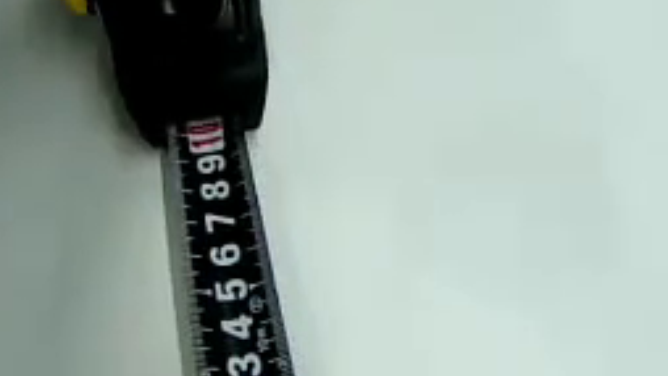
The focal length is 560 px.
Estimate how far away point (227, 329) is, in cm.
13.4
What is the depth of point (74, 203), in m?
0.170
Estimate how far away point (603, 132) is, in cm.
17.3
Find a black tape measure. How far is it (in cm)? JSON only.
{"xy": [240, 340], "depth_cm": 13.3}
